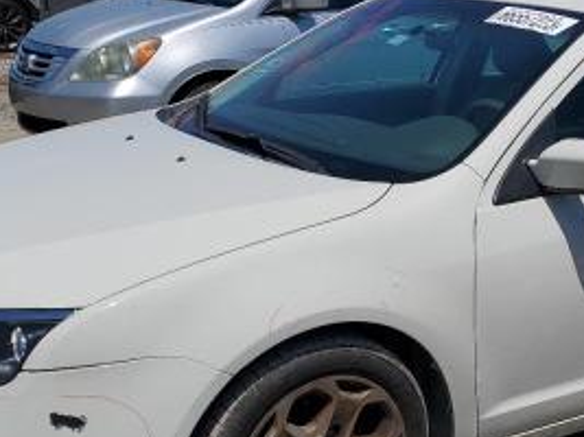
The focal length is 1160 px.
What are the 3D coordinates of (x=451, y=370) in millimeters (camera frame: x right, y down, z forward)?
(448, 426, 3225)

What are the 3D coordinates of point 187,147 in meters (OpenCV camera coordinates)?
(-0.33, -0.22, 3.76)

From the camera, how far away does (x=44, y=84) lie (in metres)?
7.97

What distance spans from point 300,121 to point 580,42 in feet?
3.02

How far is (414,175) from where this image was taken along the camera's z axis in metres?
3.28

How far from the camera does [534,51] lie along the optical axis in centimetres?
361

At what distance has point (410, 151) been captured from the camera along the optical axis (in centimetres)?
343

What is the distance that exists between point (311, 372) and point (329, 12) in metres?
5.31

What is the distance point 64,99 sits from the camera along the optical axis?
25.5 feet

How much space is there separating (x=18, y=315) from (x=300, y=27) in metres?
5.34

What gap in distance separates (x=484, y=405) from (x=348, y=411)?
1.54 ft

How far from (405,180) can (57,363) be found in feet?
3.60

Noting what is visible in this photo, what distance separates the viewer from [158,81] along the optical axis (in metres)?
7.49

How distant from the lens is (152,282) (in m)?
2.84

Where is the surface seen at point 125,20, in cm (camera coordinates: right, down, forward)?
(-109, -130, 795)

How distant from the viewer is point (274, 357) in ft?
9.69

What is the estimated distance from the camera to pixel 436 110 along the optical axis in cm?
363
